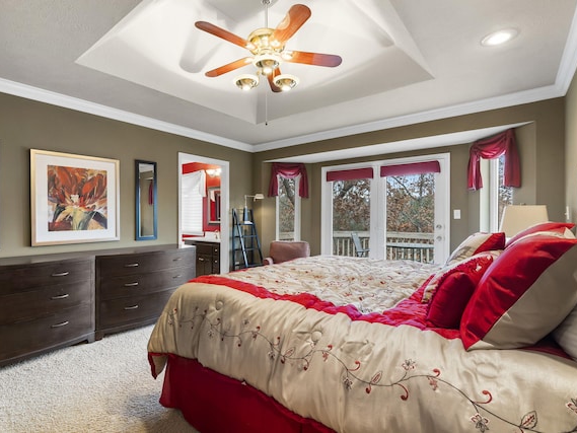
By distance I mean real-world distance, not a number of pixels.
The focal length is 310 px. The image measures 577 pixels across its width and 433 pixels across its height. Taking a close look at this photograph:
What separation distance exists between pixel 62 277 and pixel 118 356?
0.87 m

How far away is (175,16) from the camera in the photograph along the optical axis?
2442 millimetres

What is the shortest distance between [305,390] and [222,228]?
13.0ft

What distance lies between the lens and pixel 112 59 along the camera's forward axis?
2.57 metres

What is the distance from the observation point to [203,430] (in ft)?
5.63

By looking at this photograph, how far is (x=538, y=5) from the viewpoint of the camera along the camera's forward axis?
191 cm

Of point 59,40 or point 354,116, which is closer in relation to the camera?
point 59,40

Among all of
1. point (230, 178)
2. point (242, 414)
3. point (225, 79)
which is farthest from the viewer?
point (230, 178)

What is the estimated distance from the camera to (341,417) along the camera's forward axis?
3.65ft

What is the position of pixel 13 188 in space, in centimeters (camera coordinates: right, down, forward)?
(-259, -27, 275)

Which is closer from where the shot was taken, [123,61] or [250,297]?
[250,297]

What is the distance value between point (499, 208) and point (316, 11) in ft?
10.6

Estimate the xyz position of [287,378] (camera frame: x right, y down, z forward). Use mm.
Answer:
(-7, 680, 1282)

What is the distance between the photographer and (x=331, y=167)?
534 centimetres

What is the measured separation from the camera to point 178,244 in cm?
402

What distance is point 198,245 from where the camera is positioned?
5.34 meters

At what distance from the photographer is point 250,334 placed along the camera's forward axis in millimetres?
1468

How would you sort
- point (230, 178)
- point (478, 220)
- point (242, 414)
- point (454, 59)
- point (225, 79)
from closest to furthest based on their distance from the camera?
point (242, 414)
point (454, 59)
point (225, 79)
point (478, 220)
point (230, 178)

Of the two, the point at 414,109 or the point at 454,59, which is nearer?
the point at 454,59

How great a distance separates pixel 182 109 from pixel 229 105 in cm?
56

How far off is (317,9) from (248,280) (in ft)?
6.87

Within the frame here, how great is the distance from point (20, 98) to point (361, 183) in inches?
174

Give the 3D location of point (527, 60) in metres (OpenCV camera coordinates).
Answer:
(1.91, -1.25, 2.55)
